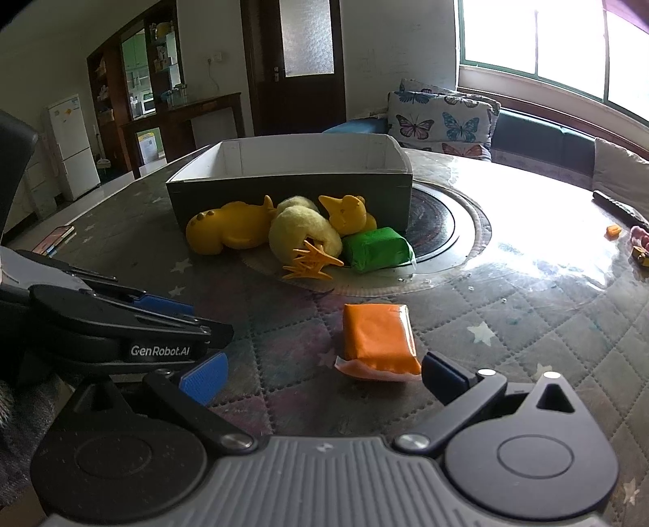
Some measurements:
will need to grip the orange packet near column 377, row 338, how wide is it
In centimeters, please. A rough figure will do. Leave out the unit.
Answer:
4
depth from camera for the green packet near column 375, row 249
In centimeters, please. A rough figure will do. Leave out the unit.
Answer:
27
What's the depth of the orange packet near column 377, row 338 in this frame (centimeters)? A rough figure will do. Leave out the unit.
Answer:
18
